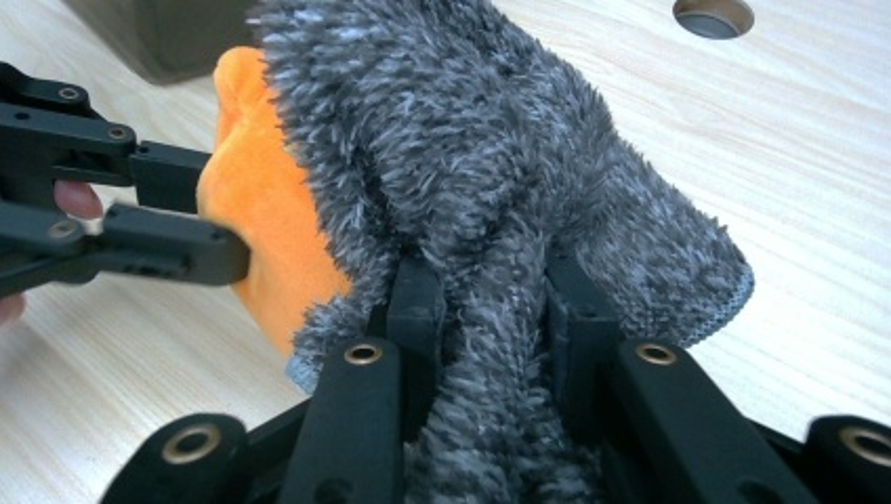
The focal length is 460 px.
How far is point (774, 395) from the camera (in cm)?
18.9
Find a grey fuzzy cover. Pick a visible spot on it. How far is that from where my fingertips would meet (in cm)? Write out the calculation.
Where the fingertips would meet: pixel (480, 278), depth ≈ 11.2 cm
Grey fuzzy cover: pixel (469, 160), depth ≈ 8.7 cm
Forward = object depth − fingertip depth = 8.7 − 11.2 = -2.5 cm
Right of the fingertips ≈ -0.4 cm
Down from the fingertips ≈ -2.4 cm
Straight-line distance = √(forward² + right² + down²) = √((-2.5)² + (-0.4)² + (-2.4)²) = 3.5 cm
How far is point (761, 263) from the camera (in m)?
0.216
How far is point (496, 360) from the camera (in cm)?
8.0
